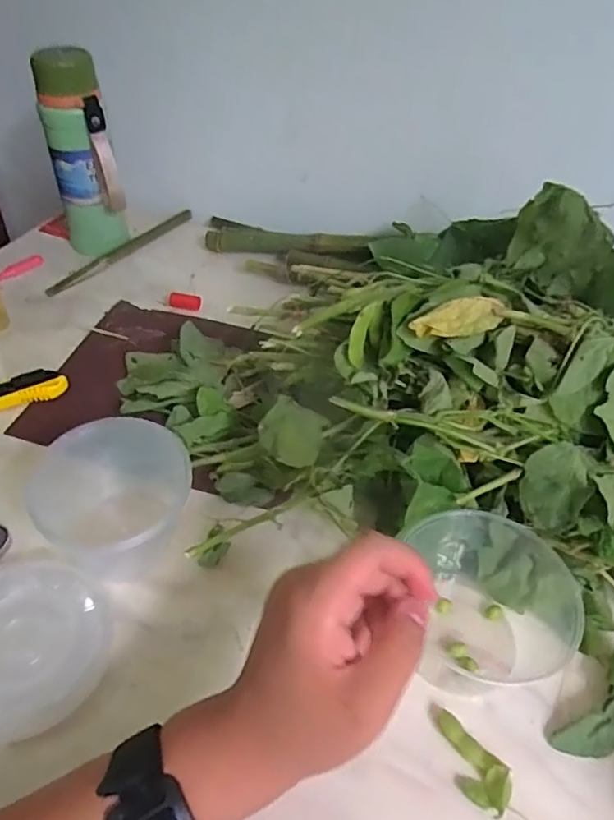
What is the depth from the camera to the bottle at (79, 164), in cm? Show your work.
Opposite edges: (54, 45), (102, 255)
Physical size parallel to the image plane ≈ 26.3 cm
Size in pixels = √((102 − 54)² + (255 − 45)²) = 215 px
Focal length ≈ 570 px
Depth = focal length × physical size / size in pixels = 570 × 26.3 / 215 = 69.7 cm
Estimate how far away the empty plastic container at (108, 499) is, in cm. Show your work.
Opposite edges: (25, 492), (190, 492)
Physical size parallel to the image plane ≈ 12.4 cm
Size in pixels = 190 − 25 = 165 px
Depth = focal length × physical size / size in pixels = 570 × 12.4 / 165 = 42.8 cm
